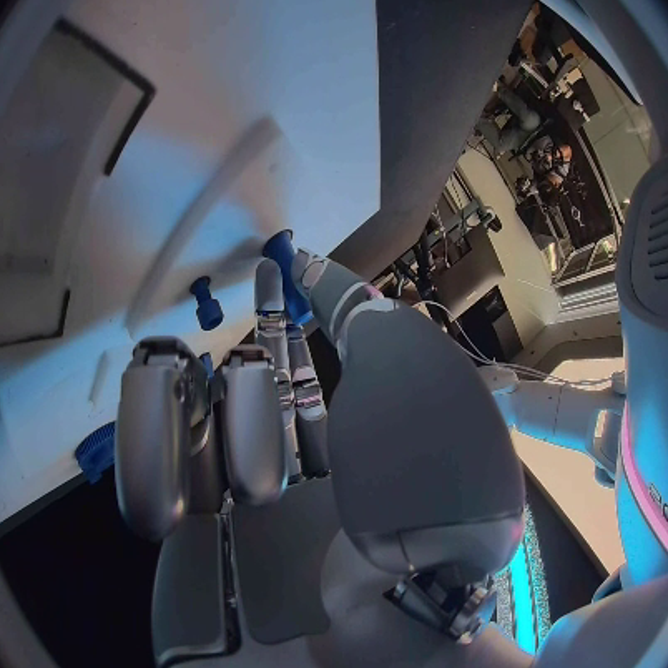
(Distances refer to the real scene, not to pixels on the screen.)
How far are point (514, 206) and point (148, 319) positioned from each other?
3511mm

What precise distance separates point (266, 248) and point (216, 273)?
1.22 inches

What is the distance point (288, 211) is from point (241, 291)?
0.062m

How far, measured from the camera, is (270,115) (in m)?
0.065

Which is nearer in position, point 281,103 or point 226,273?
point 281,103

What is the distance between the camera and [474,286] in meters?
1.306

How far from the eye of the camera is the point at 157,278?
8.1 cm

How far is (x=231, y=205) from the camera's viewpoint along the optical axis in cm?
8.2

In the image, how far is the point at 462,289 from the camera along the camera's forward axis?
132.4 cm

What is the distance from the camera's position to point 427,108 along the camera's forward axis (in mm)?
116

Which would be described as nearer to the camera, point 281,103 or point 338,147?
point 281,103

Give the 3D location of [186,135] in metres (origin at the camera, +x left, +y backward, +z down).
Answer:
(0.045, -0.050, -0.049)

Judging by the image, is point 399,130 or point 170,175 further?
point 399,130

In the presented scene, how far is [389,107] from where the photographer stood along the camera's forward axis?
99 millimetres

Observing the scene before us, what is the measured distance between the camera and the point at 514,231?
7.456ft

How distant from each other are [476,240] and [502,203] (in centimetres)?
181.8

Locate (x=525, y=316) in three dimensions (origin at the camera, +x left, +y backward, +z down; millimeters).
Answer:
(-2698, -2446, -227)

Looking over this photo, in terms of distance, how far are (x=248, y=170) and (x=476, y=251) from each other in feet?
5.219

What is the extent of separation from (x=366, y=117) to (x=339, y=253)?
0.538 feet

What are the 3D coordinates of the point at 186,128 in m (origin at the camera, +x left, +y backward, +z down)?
(0.044, -0.048, -0.050)

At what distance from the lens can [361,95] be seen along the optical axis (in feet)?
0.263

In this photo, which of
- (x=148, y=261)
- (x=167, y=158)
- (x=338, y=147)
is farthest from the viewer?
(x=338, y=147)

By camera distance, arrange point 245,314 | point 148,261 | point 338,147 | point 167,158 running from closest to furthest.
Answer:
point 167,158 < point 148,261 < point 338,147 < point 245,314
